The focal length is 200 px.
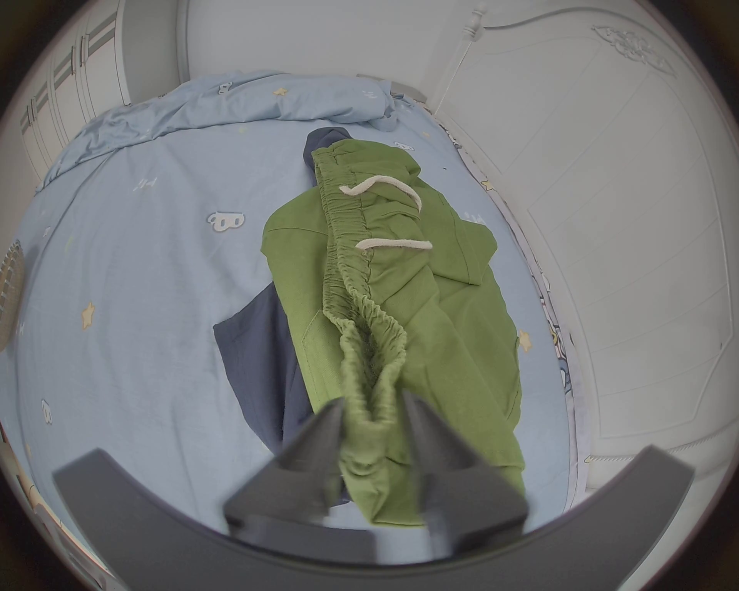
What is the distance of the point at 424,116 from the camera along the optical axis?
22.22 inches

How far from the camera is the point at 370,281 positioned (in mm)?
139

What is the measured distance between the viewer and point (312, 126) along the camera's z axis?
360 millimetres

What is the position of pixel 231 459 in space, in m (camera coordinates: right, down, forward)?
(-0.121, 0.144, 0.122)

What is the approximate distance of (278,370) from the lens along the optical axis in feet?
0.499

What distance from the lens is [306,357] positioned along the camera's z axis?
0.409ft

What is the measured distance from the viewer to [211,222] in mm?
208

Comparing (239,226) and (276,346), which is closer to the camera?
(276,346)

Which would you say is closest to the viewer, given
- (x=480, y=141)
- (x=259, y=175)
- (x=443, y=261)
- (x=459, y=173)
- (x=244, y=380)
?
(x=244, y=380)

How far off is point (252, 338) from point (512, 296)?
14.57 inches

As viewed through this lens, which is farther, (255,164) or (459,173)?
(459,173)

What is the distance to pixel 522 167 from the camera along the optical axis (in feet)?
1.206

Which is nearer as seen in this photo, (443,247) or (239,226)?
(443,247)

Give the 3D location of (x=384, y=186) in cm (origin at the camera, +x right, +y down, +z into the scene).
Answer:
(1.4, -9.7, 16.3)

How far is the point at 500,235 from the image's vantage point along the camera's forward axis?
0.356 m

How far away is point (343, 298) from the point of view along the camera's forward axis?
13.3cm

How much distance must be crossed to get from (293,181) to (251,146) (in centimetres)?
15.4

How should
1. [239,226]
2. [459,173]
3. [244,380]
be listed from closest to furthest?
1. [244,380]
2. [239,226]
3. [459,173]

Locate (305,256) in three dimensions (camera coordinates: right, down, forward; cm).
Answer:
(-5.0, -3.1, 15.1)

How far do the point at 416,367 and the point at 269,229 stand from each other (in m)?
0.162

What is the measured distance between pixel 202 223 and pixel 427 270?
27.9 cm

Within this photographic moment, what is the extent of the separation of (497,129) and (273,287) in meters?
0.705

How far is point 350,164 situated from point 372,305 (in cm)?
14.7
